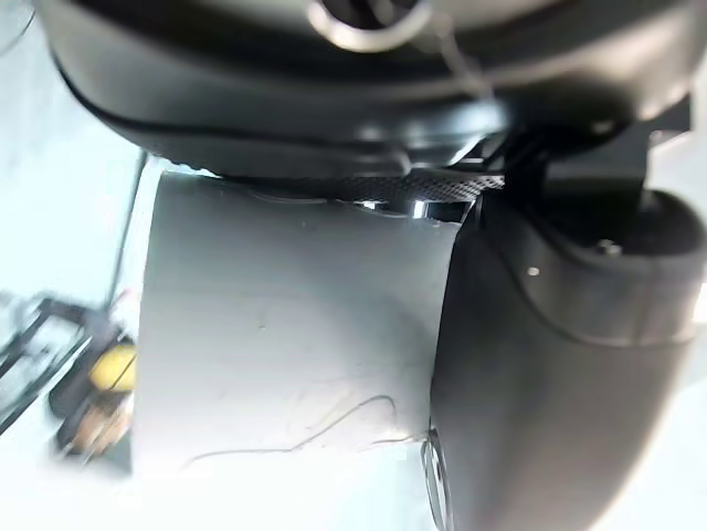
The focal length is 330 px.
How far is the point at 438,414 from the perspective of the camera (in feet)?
0.258

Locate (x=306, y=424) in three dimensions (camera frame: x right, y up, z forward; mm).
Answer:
(-14, -32, 74)

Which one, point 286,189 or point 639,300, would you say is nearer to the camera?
point 639,300

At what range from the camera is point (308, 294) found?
7.6cm

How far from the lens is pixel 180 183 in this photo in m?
0.074

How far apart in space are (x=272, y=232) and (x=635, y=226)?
2.64 inches

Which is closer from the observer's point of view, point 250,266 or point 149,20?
point 149,20

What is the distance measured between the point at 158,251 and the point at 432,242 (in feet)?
0.208

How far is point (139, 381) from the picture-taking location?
67 millimetres

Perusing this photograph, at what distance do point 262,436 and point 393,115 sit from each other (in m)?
0.068

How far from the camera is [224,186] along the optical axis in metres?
0.076

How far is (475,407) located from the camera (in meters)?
0.063

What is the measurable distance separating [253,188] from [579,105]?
2.53 inches

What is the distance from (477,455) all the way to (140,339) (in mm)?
72

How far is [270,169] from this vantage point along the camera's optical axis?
62mm

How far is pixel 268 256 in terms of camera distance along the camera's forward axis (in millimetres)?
75

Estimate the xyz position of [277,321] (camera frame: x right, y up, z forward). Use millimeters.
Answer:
(-20, -9, 73)

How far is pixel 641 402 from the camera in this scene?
0.048 meters

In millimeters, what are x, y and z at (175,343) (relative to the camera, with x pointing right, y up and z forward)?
(-40, -13, 69)

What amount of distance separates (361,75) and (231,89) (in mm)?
18

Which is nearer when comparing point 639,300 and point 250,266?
point 639,300
